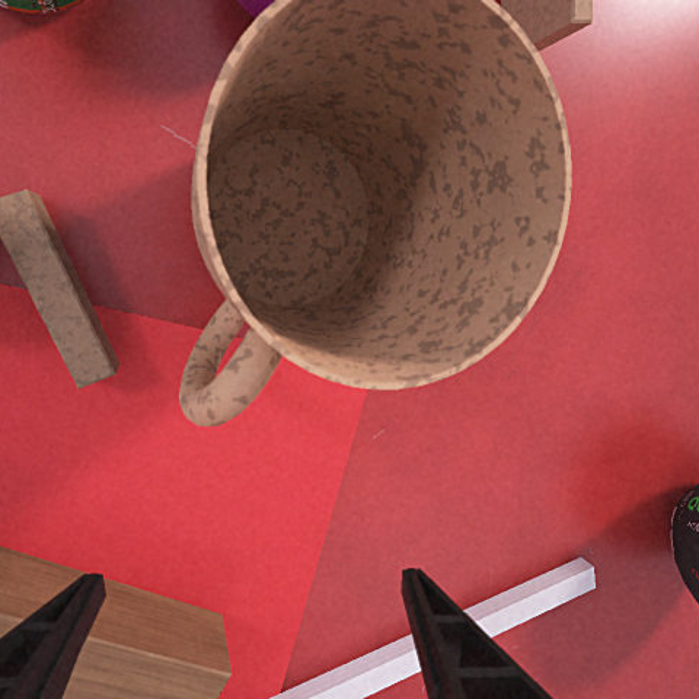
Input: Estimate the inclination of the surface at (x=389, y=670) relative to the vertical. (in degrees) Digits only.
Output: 89
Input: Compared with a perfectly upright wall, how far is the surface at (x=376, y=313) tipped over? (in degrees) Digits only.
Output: 4
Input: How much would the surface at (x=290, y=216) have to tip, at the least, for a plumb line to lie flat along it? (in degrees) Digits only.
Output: 90
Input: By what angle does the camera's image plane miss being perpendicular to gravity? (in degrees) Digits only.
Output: 24
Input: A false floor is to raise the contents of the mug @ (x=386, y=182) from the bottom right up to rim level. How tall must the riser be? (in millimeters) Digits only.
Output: 95
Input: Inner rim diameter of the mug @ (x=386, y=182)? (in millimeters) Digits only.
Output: 78
